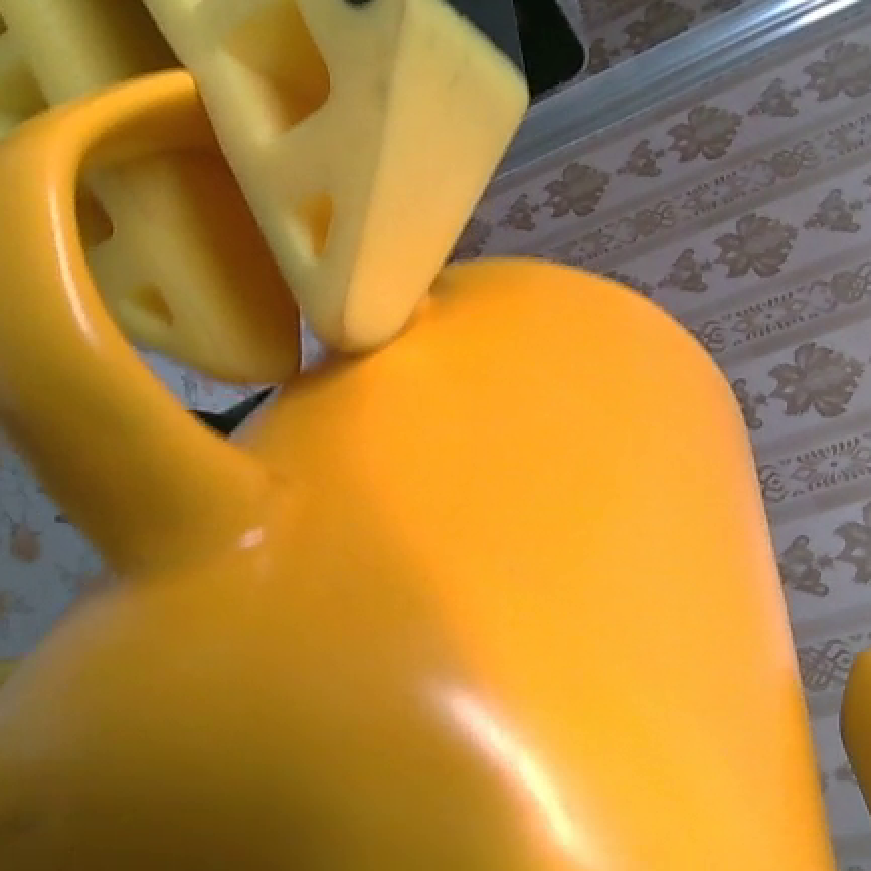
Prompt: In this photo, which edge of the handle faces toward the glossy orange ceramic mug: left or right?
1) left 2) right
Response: 2

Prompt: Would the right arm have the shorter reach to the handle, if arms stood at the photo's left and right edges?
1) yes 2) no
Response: 2

